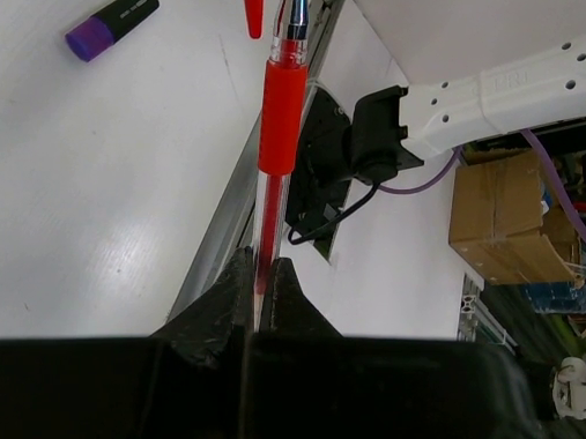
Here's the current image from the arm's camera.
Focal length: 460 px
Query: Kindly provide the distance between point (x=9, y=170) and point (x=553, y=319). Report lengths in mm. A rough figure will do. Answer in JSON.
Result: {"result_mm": 4865}
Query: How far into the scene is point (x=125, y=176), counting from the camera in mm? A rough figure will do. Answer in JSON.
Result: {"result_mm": 386}
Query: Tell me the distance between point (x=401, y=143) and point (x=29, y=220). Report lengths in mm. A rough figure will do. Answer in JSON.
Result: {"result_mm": 333}
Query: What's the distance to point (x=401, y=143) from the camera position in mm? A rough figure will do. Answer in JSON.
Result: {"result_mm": 450}
